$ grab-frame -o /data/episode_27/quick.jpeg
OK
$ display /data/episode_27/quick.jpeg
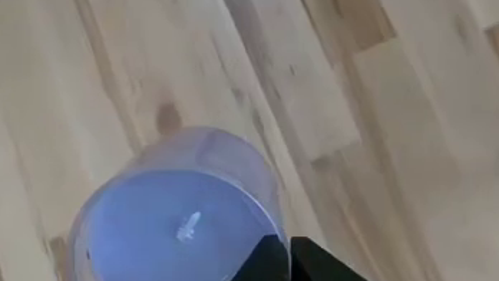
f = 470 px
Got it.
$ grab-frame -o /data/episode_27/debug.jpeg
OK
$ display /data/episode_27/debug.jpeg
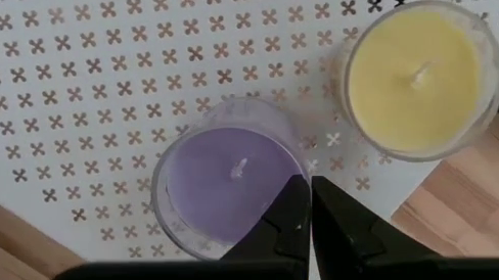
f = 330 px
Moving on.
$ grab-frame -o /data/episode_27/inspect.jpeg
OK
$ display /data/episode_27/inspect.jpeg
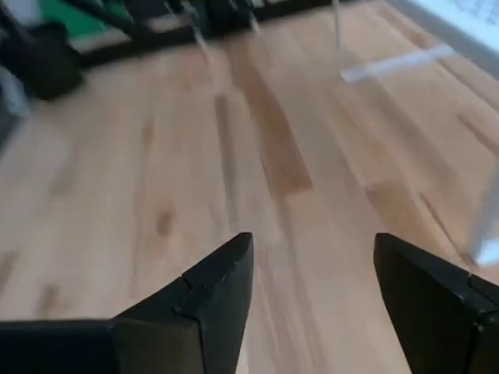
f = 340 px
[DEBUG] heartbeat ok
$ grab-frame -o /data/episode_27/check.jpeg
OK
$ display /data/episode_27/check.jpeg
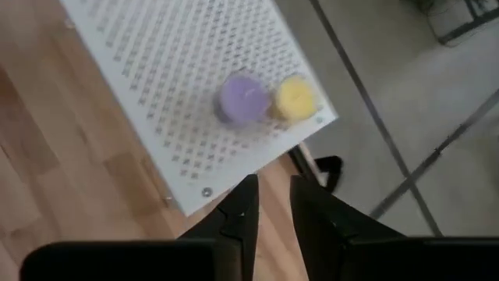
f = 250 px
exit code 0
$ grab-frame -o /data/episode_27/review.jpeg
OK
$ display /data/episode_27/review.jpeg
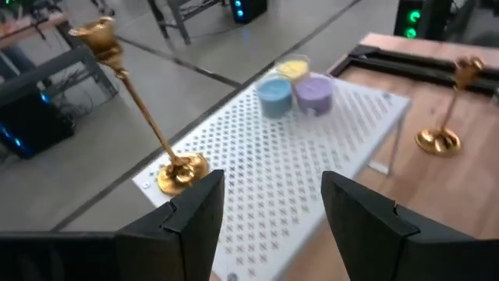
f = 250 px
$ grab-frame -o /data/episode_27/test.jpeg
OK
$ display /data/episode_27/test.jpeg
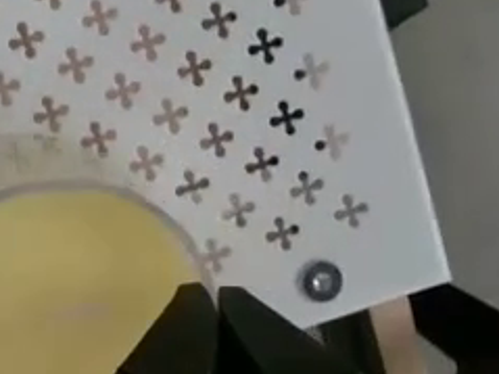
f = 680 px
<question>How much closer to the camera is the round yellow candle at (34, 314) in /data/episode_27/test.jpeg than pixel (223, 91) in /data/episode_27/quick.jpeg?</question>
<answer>7.6 inches</answer>
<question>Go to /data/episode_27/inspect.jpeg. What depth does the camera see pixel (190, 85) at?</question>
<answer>about 21.7 inches</answer>
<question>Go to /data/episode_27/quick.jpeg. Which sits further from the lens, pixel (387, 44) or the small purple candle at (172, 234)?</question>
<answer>pixel (387, 44)</answer>
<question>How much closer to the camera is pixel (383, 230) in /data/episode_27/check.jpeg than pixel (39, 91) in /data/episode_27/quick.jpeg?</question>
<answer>10.9 inches</answer>
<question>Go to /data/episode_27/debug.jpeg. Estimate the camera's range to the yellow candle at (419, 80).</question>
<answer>about 3.9 inches</answer>
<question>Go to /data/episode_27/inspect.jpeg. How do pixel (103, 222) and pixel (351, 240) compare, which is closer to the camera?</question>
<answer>pixel (351, 240)</answer>
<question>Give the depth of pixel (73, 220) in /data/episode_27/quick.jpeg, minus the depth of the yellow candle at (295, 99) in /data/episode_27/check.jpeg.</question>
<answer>1.6 inches</answer>
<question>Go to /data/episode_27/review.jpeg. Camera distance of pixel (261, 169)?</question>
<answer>about 12.4 inches</answer>
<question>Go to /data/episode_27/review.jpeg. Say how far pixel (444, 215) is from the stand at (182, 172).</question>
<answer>about 15.6 inches</answer>
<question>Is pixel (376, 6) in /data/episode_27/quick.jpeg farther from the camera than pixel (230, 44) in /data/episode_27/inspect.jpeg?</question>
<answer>no</answer>
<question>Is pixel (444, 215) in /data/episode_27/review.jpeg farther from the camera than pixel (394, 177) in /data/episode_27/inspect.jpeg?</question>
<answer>yes</answer>
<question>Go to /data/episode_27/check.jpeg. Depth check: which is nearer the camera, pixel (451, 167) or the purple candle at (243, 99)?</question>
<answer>the purple candle at (243, 99)</answer>
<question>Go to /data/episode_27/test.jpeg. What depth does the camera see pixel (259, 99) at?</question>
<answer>about 5.6 inches</answer>
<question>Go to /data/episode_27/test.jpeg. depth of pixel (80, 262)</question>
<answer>about 4.5 inches</answer>
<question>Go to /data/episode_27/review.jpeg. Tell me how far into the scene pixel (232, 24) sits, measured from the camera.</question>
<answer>about 143.5 inches</answer>
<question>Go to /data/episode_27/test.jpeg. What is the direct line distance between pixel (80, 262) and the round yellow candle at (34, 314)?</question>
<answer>about 0.5 inches</answer>
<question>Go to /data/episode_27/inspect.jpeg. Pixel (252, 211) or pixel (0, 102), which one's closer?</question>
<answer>pixel (252, 211)</answer>
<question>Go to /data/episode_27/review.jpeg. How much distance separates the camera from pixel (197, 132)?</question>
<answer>about 15.3 inches</answer>
